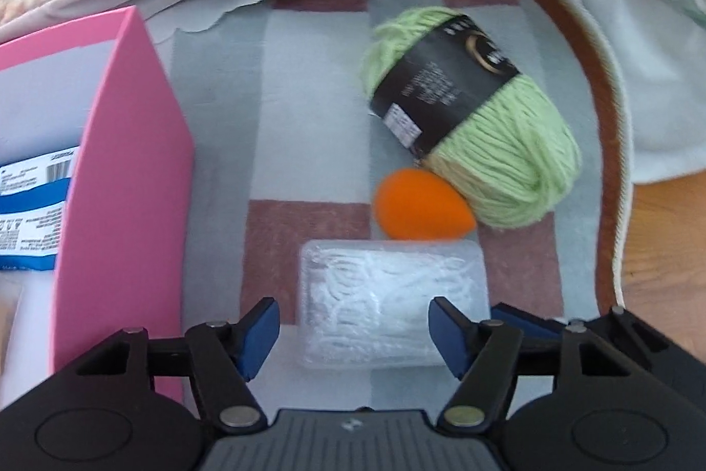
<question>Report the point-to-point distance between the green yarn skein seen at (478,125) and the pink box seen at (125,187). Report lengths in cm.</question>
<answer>about 14.2 centimetres</answer>
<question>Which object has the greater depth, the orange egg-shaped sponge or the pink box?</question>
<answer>the orange egg-shaped sponge</answer>
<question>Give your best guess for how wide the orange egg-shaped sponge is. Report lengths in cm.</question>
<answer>about 4.7 centimetres</answer>
